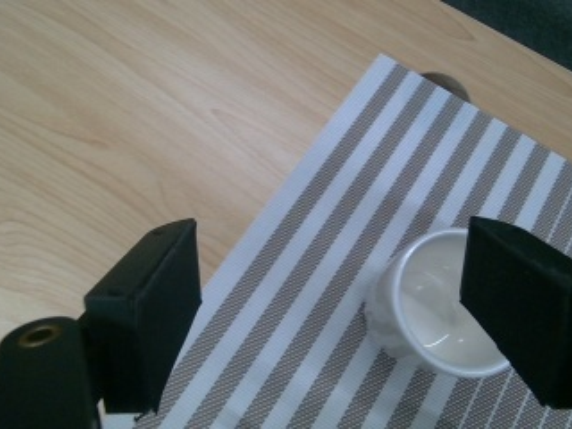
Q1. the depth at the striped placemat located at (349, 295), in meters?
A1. 0.231 m.

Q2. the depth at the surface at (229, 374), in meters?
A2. 0.217 m.

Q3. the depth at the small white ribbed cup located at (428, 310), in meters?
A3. 0.214 m.

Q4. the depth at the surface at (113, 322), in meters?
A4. 0.066 m.

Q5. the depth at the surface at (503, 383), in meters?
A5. 0.217 m.

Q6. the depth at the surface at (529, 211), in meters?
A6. 0.249 m.

